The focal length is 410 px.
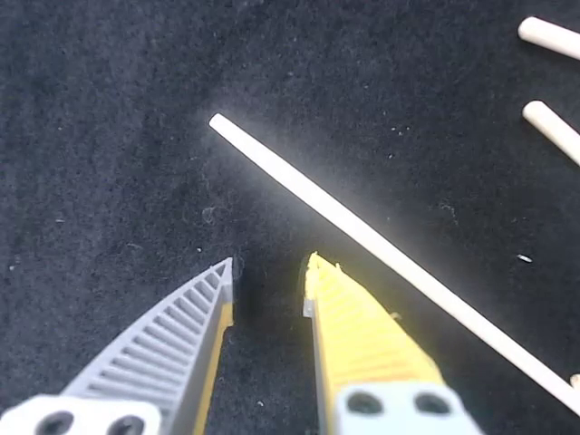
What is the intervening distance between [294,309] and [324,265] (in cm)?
1.8

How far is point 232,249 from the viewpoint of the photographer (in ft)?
0.41

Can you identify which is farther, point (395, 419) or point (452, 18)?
point (452, 18)

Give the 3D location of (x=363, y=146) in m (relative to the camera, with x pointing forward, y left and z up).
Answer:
(0.123, -0.025, 0.020)

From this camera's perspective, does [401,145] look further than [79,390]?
Yes

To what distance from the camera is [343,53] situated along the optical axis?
0.395 ft

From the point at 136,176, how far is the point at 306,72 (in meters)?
0.06

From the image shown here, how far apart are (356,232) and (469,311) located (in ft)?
0.14

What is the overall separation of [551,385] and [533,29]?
11.0 cm

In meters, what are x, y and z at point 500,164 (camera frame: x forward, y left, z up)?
(0.125, -0.067, 0.014)

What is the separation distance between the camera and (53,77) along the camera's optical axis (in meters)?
0.12

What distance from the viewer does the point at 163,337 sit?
0.290 feet

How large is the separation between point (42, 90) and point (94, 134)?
1.9cm

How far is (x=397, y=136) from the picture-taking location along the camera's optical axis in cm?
12.3

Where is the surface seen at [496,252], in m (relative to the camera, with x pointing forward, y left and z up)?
(0.129, -0.067, -0.013)

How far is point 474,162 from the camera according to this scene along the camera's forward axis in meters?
0.12

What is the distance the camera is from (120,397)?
0.237 ft

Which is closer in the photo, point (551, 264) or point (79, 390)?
point (79, 390)

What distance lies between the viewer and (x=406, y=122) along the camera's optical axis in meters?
0.12

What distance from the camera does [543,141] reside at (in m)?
0.12

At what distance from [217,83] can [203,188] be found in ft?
0.10
